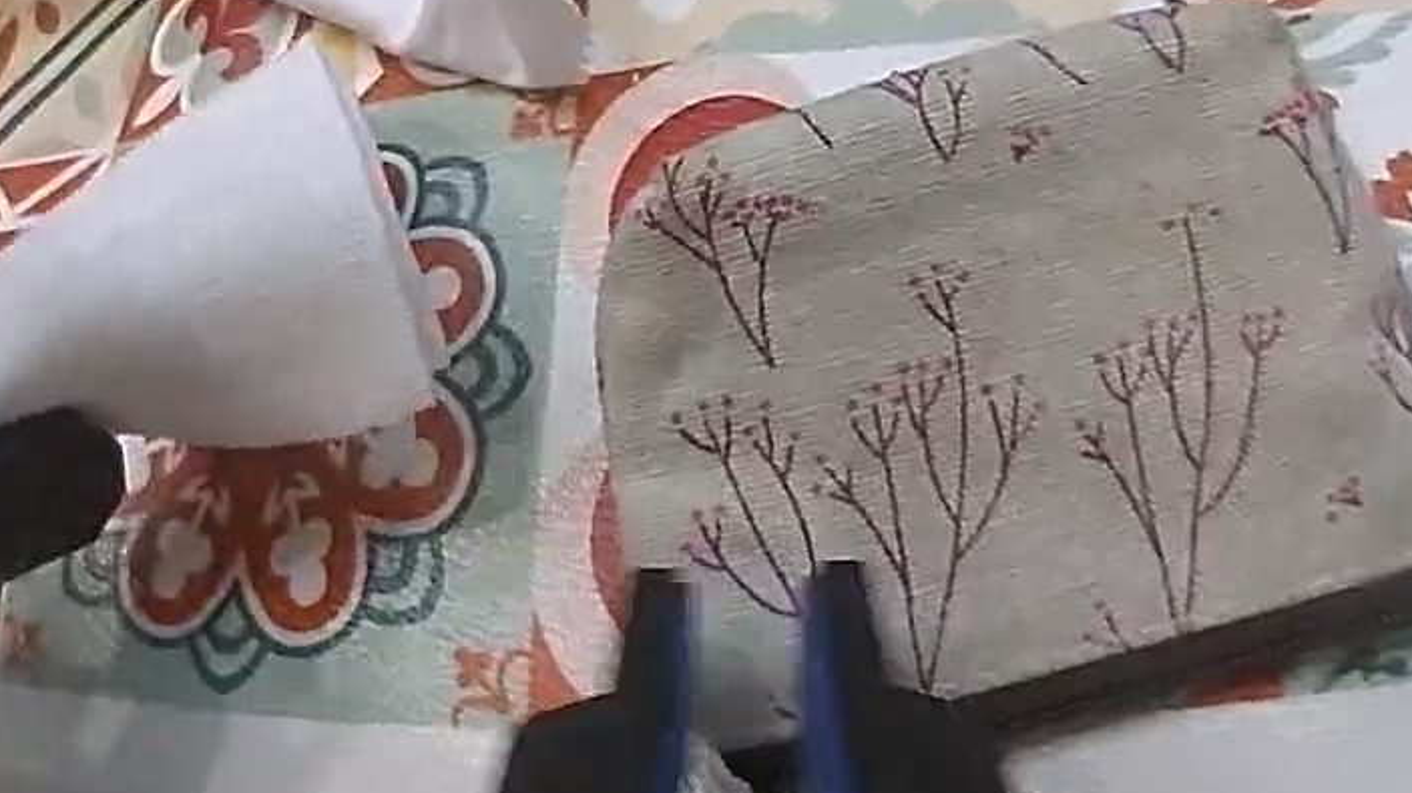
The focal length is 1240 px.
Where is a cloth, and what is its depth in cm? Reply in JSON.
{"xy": [201, 284], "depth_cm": 13.0}
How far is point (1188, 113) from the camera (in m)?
0.14
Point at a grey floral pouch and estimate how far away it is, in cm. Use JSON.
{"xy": [1043, 344], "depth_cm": 13.6}
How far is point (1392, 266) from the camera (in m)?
0.14
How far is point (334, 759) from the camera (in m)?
0.15
